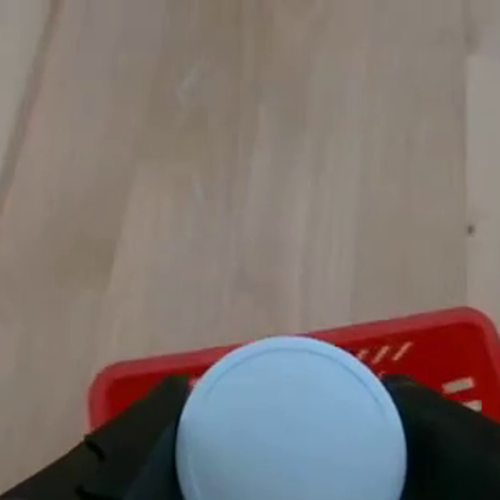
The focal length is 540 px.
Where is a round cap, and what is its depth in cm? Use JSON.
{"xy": [289, 432], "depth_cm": 8.1}
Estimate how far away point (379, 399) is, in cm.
8.3
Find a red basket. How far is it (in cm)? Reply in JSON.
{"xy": [437, 347], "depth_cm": 15.4}
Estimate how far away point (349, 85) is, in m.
0.24
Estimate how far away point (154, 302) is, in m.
0.20
